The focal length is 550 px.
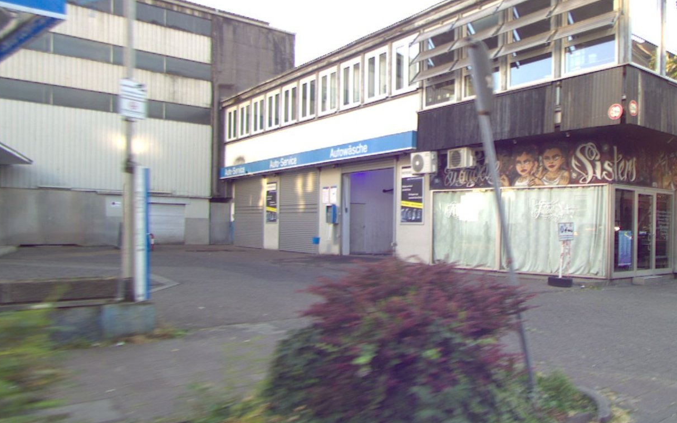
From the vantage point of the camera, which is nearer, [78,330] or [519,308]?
[78,330]

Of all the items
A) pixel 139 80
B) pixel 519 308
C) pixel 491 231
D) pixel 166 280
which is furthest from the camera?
pixel 491 231

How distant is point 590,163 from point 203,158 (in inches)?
772

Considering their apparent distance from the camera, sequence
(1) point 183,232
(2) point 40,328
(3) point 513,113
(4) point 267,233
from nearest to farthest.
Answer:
(2) point 40,328 → (3) point 513,113 → (4) point 267,233 → (1) point 183,232

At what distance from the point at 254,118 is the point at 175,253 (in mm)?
7719

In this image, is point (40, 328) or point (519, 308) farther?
point (519, 308)

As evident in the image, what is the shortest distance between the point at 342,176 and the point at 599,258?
9.98 m

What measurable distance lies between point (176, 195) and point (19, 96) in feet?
23.1

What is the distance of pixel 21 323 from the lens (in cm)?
597

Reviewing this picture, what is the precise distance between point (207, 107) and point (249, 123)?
338cm

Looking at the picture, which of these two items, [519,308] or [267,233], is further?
[267,233]

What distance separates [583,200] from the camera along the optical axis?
13029 millimetres

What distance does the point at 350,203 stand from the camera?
21289mm

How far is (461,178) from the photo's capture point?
15467 millimetres

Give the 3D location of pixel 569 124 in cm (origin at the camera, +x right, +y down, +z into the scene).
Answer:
(508, -185, 1173)

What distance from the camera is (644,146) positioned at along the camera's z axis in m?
13.2

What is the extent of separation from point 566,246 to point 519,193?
222 cm

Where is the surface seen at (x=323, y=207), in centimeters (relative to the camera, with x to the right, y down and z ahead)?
(-52, -12, 2139)

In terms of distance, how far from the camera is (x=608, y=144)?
12510mm

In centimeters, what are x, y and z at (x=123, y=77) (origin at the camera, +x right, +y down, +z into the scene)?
(-235, -142, 651)

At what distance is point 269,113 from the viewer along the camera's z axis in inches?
969

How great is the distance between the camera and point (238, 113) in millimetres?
27070

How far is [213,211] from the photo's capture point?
28284mm
